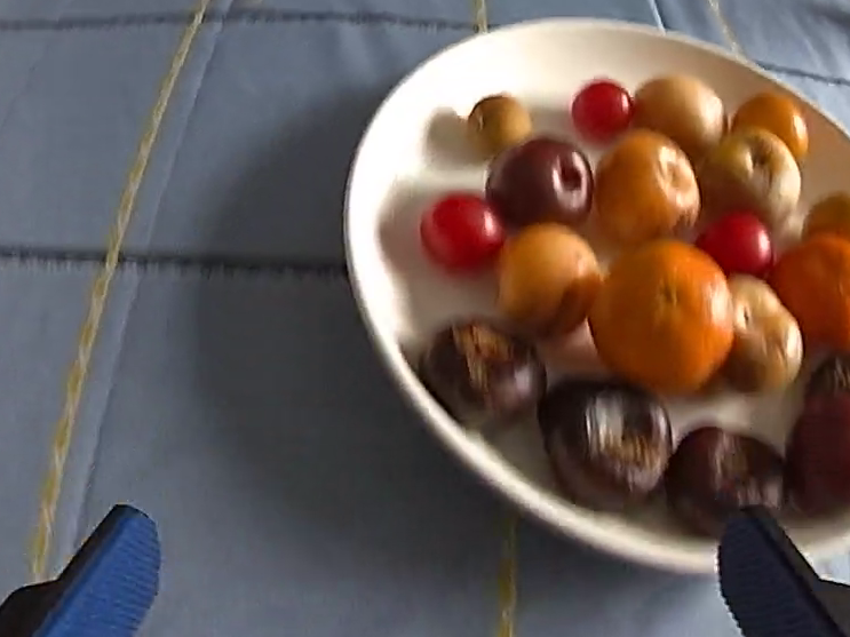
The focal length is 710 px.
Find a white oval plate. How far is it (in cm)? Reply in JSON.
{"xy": [412, 157], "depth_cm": 27.4}
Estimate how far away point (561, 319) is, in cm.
22.8
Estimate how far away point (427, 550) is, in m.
0.220
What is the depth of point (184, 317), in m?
0.254
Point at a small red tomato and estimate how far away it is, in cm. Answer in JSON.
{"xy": [462, 235], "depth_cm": 24.2}
